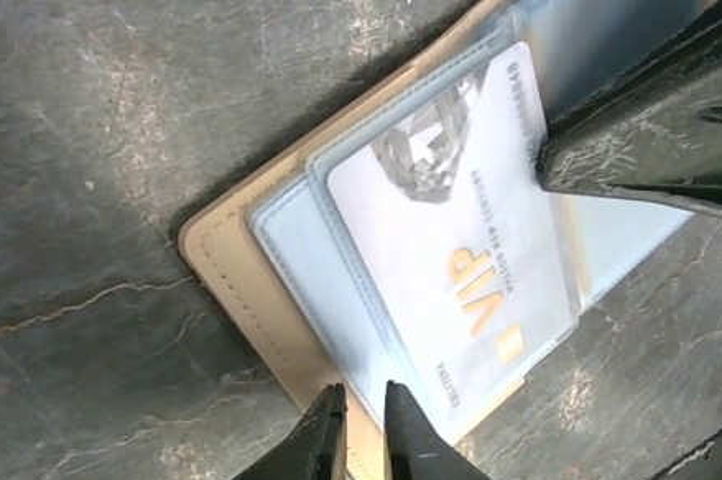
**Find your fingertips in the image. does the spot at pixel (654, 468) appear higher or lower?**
lower

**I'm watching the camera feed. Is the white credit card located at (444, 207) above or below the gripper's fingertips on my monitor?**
above

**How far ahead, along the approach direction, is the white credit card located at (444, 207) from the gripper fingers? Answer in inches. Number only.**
1.2

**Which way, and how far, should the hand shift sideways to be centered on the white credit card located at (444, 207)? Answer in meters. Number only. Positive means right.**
0.018

